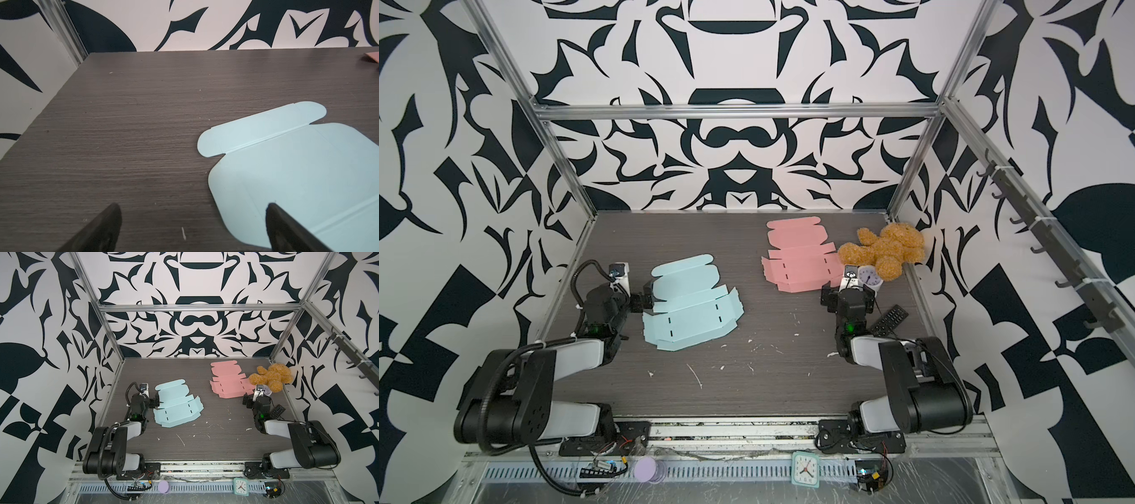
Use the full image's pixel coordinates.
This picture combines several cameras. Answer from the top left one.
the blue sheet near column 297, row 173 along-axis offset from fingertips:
7 centimetres
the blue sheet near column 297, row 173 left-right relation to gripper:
right
